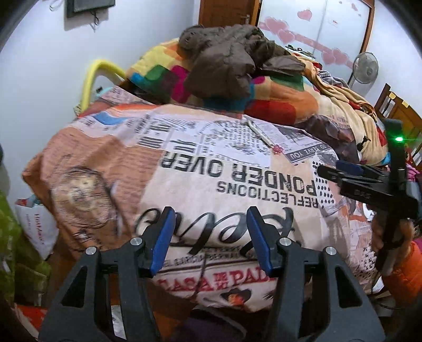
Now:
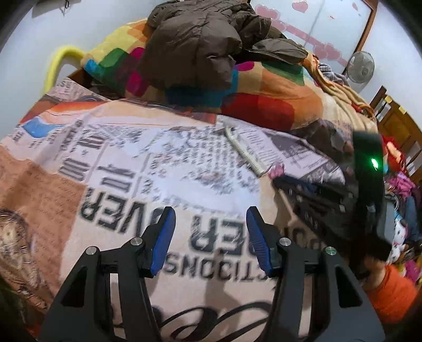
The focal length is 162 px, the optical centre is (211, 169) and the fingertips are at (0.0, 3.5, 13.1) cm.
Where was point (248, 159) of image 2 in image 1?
[262, 138]
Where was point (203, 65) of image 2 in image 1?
[232, 83]
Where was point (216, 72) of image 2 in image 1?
[240, 87]
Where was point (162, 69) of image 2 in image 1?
[204, 84]
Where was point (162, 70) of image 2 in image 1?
[204, 85]
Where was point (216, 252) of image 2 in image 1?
[246, 182]
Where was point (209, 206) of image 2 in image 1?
[241, 160]
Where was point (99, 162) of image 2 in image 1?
[170, 138]
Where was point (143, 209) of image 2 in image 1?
[204, 159]
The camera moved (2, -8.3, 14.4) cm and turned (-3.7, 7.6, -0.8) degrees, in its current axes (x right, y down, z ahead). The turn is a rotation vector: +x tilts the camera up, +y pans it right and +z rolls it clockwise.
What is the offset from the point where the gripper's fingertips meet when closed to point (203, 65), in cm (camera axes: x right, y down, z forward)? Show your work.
Same point in image 1: (232, 83)
Lens distortion: too large to triangulate
Depth by eye ≈ 22.2 cm
Right of the camera ≈ -1.3 cm
Down from the camera ≈ -16.7 cm
From the fingertips = (right, down, depth) - fingertips = (-1.3, -16.7, 22.2) - (0.0, 3.5, 13.1) = (-1.3, -20.2, 9.1) cm
Between the fingers? no
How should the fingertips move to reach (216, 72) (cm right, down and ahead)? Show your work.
Same point in image 1: (240, 87)
Lens distortion: too large to triangulate
Depth by eye ≈ 23.3 cm
Right of the camera ≈ 0.9 cm
Down from the camera ≈ -16.0 cm
From the fingertips = (right, down, depth) - fingertips = (0.9, -16.0, 23.3) - (0.0, 3.5, 13.1) = (0.9, -19.5, 10.2) cm
Between the fingers? no
